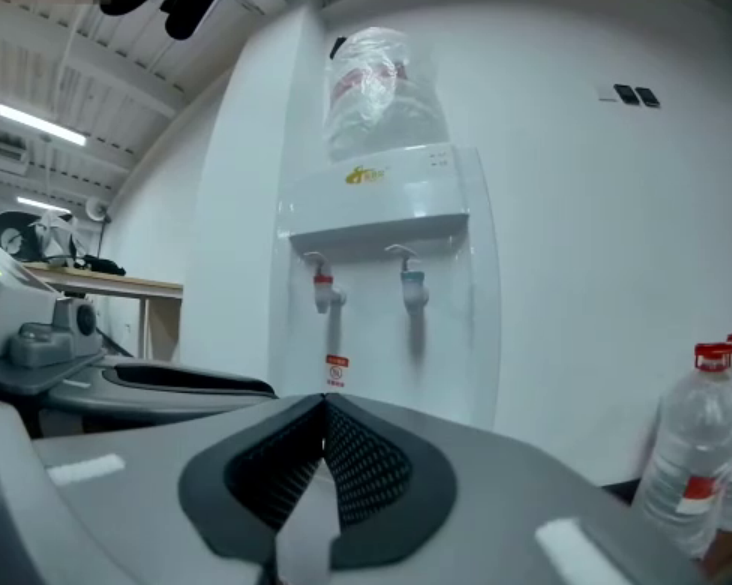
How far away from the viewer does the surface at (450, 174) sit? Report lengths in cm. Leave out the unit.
24.0

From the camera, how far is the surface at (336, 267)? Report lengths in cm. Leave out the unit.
31.2

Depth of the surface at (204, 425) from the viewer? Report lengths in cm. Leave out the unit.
5.8

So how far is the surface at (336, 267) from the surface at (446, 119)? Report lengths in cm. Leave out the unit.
32.4

